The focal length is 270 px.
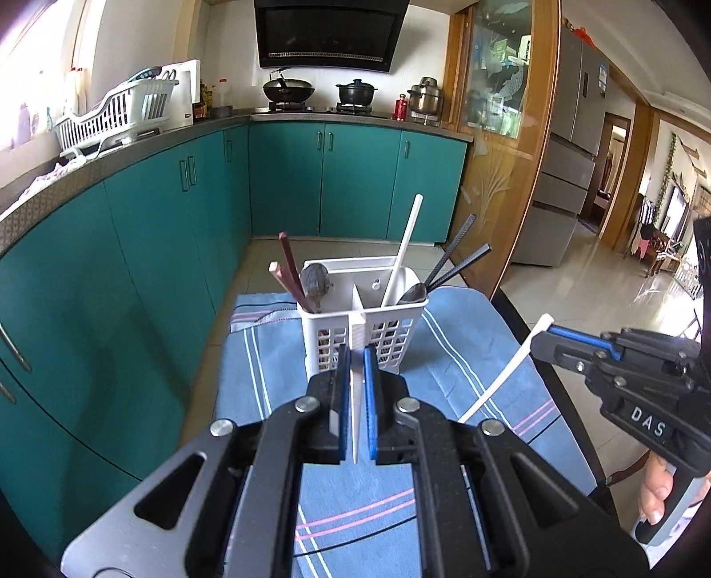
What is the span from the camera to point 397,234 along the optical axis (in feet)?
5.600

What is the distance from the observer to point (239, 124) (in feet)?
3.504

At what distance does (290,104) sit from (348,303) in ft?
4.918

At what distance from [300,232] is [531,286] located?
1.549m

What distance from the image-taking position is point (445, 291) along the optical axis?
1.781ft

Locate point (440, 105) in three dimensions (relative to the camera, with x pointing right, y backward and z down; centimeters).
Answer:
(57.9, -152.5, -121.8)

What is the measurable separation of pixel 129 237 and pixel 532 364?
33.79 inches

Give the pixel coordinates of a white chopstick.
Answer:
[354, 408]

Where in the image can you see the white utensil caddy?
(362, 320)

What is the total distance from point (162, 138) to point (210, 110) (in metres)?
1.032

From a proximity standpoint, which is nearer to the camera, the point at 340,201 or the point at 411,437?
the point at 411,437

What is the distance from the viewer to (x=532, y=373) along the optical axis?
0.396 meters

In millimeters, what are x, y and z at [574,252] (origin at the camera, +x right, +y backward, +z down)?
(2328, -2206, -320)

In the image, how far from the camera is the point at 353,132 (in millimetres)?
1298

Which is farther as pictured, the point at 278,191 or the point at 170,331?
the point at 278,191

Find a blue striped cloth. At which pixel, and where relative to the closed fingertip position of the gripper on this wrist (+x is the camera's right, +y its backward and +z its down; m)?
(467,355), offset (0.190, -0.295, 0.090)

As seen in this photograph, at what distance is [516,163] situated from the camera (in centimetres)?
101.2

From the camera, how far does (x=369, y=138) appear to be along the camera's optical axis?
1328mm

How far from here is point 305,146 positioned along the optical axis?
4.331ft
